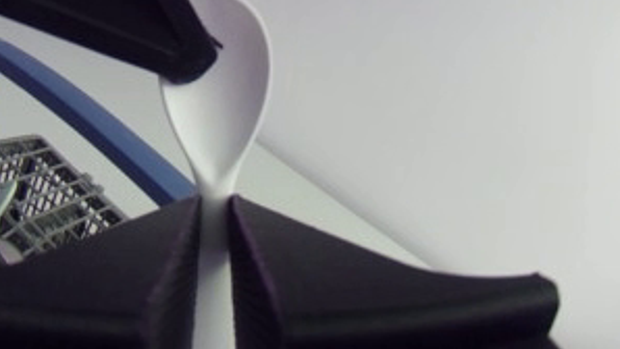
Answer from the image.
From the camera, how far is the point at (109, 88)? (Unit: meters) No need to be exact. Close to 0.65 m.
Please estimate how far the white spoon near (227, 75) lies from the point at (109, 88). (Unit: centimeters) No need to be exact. Around 62 cm, point to point.
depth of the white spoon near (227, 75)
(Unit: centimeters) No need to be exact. Its depth is about 11 cm.
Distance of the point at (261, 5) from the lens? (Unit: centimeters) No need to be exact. Depth: 71 cm.
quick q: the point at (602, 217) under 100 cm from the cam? Yes.
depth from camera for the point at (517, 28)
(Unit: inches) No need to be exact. About 25 in from the camera.
